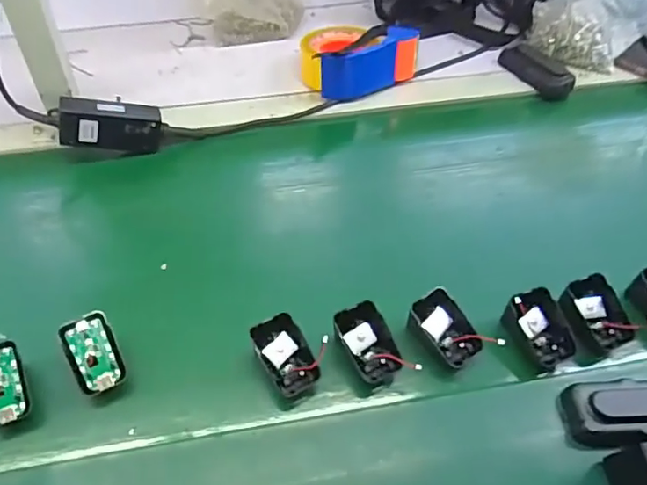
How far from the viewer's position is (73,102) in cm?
60.4

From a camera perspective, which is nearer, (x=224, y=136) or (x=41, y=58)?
(x=41, y=58)

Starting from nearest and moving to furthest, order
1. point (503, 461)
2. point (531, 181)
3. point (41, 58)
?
point (503, 461)
point (41, 58)
point (531, 181)

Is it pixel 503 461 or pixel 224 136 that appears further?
pixel 224 136

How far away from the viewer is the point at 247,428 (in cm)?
45.4

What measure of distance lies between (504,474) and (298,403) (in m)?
0.179

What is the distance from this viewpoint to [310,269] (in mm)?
646

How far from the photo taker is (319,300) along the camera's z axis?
63.5cm

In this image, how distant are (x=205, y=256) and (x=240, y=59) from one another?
0.332 metres

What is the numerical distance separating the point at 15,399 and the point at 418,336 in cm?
36.4

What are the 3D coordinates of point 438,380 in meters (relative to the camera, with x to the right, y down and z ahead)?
(0.106, 0.129, 0.510)

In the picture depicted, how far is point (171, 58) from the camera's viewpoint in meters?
0.815

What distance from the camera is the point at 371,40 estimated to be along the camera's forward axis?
0.762 metres

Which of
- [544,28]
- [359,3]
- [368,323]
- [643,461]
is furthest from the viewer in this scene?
[359,3]

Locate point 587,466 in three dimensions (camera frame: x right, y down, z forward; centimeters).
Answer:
(21.6, 18.5, 45.6)

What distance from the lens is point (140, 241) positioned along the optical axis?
650 mm

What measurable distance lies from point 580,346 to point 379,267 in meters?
0.221

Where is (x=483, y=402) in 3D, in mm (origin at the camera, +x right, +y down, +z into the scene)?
(138, 140, 476)

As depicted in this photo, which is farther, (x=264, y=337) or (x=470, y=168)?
(x=470, y=168)

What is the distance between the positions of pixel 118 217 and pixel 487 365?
45.5 centimetres

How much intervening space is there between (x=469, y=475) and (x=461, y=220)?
0.306 meters

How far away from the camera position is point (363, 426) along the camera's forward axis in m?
0.454

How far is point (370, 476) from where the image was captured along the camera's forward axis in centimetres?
42.8
